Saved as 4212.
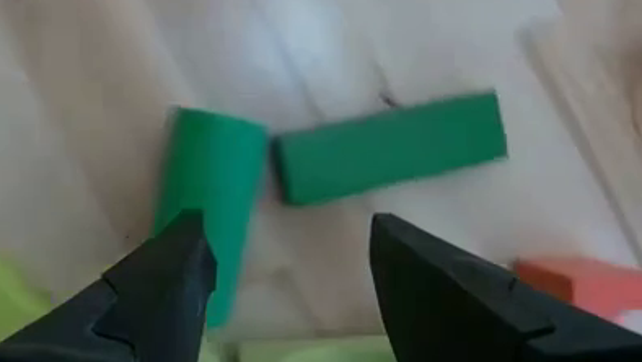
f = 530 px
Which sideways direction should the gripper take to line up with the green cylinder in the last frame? left
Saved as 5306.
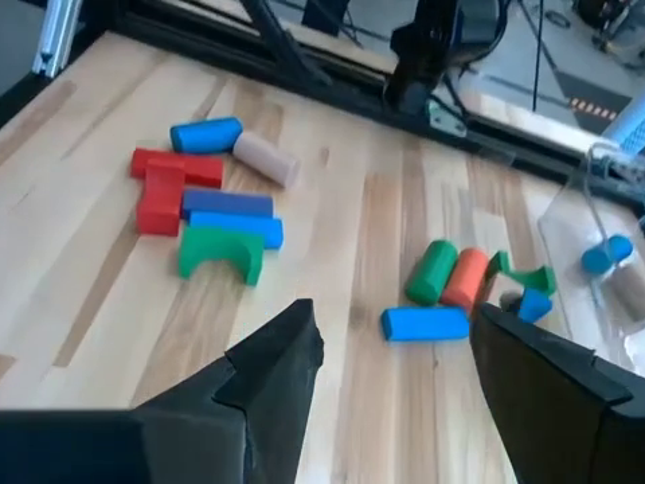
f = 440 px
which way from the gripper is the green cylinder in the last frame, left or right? right
